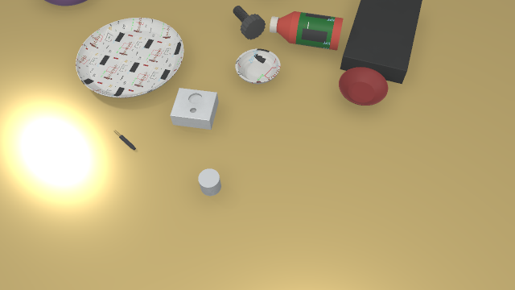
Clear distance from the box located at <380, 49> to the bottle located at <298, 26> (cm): 1.4 centimeters
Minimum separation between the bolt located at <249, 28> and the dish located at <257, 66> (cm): 3.7 centimeters
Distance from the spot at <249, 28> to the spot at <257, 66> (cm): 7.7 centimeters
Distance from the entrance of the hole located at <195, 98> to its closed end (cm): 0.4 centimeters
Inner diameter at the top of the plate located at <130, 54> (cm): 19.9 centimeters
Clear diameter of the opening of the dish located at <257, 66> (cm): 7.5 centimeters
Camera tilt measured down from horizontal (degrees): 58 degrees
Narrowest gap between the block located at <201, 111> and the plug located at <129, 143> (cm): 7.5 centimeters
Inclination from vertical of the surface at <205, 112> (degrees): 90 degrees
